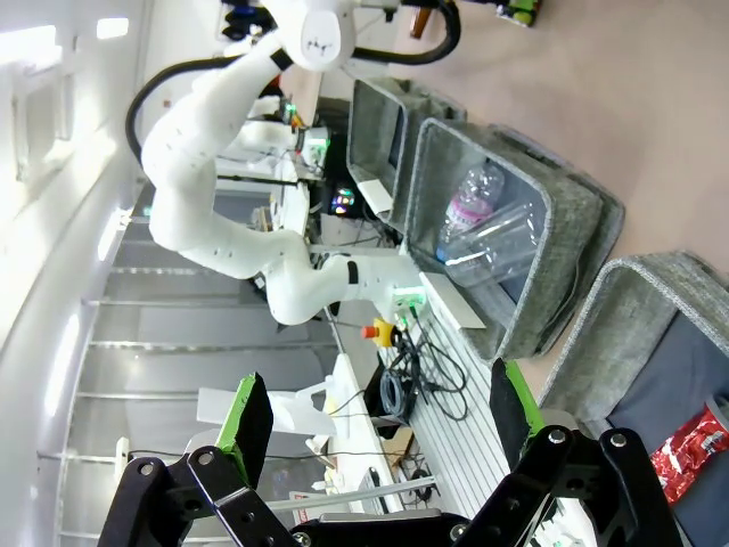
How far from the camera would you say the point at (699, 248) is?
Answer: Close to 0.272 m.
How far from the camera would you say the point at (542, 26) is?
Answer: Close to 0.432 m.
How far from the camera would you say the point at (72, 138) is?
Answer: Close to 2.774 m.
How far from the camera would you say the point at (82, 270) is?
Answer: Close to 3.250 m.
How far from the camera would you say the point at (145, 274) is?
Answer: Close to 4.130 m.
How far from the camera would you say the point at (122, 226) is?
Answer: Close to 4.438 m.
